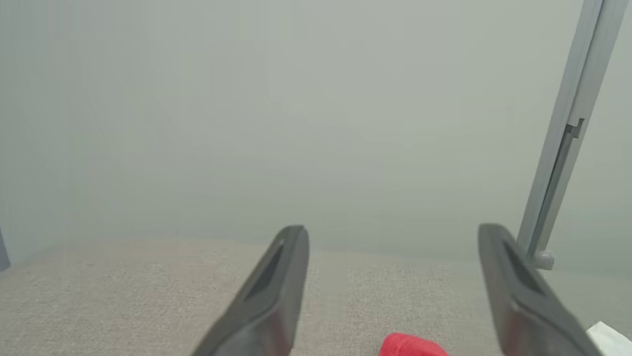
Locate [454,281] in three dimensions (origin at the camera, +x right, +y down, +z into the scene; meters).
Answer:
(0.144, 0.108, 0.427)

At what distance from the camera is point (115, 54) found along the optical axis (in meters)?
0.73

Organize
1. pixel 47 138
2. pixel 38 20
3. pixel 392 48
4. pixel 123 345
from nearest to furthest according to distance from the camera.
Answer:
pixel 123 345 < pixel 392 48 < pixel 38 20 < pixel 47 138

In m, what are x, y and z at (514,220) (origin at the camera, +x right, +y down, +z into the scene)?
(0.361, 0.077, 0.734)

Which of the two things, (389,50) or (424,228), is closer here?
(389,50)

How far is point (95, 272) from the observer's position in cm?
44.2

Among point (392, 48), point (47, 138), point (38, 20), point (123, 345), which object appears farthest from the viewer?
point (47, 138)

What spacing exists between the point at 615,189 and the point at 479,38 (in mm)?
376

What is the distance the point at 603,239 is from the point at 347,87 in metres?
0.56

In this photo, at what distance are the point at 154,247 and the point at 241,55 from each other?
34.1 centimetres

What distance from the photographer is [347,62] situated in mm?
682

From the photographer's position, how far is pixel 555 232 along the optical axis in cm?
73.9

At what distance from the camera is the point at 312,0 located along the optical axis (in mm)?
661

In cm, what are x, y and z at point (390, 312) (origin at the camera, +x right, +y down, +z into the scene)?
(6.6, 11.9, 37.0)

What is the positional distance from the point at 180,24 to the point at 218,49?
0.06 m

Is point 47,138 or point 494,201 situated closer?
point 494,201

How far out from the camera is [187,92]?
736 millimetres

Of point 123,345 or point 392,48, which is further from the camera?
point 392,48

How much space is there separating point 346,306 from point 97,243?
0.29 metres

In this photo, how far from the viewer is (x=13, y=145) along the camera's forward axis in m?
0.81

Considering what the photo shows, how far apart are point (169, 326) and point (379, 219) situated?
468 millimetres

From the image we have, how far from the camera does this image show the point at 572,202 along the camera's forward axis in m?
0.71

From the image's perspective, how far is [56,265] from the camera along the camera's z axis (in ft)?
1.52
